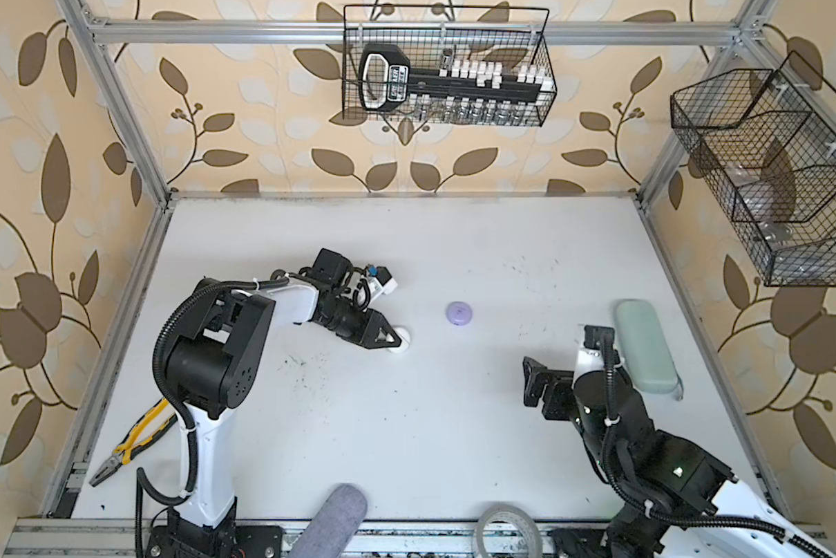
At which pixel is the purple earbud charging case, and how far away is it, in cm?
(459, 313), 100.0 cm
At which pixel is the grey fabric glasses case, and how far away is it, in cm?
(337, 518), 75.2 cm
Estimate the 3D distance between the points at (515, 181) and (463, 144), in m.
0.180
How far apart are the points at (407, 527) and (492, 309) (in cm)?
43.6
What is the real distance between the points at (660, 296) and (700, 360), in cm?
15.1
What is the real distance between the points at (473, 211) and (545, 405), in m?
0.586
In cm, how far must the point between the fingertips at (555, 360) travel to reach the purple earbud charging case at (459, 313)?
24.3
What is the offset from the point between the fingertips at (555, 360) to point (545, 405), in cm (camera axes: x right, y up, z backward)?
-4.7, -4.2, 9.0
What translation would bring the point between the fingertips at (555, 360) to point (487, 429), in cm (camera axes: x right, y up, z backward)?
-8.6, -14.1, -9.2
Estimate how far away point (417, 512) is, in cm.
78.7
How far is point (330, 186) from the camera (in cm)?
123.7
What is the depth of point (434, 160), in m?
1.184
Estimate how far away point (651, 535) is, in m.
0.638
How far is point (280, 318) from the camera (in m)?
0.664
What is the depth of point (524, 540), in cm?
76.8
